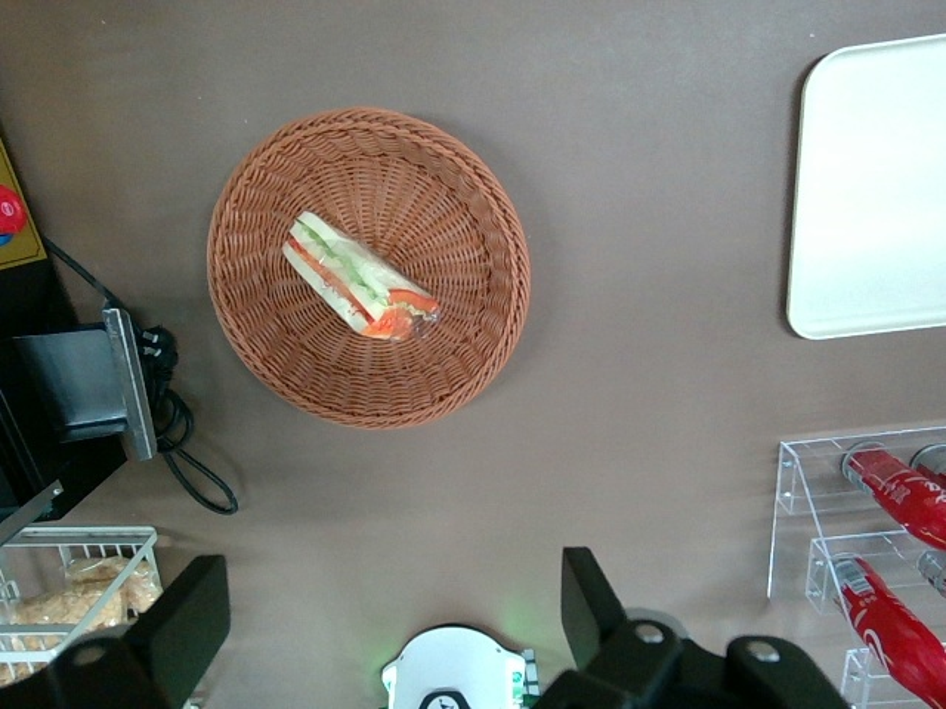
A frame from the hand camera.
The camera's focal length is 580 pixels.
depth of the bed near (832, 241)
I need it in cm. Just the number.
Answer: No bed in view.
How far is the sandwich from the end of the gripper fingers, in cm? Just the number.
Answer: 35.7
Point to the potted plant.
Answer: No potted plant in this image.
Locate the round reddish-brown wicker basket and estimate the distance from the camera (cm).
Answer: (444, 389), 57.3cm
